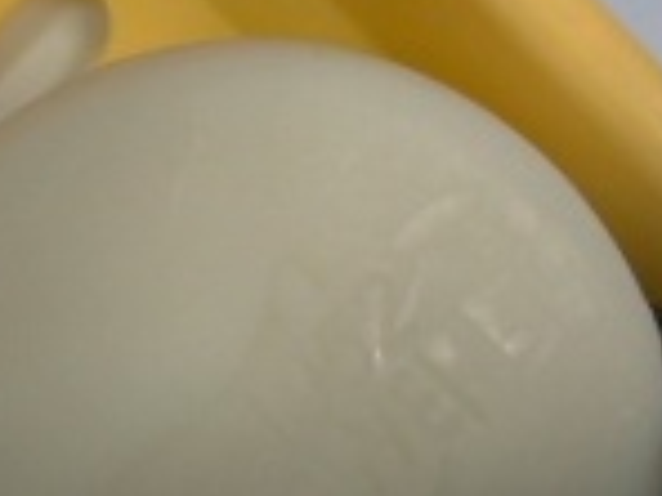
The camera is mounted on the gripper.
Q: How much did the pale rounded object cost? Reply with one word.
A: Unknown
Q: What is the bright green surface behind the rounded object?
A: The surface behind it is yellow, not green, and it's too blurry to say what it is.
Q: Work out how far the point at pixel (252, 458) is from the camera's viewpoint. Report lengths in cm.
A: around 6.8 centimetres
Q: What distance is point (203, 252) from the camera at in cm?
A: around 6.9 centimetres
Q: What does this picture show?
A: It is a blurry close-up of a smooth, off-white rounded object with faint raised markings, in front of something yellow.
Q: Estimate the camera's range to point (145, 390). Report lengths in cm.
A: around 6.7 centimetres
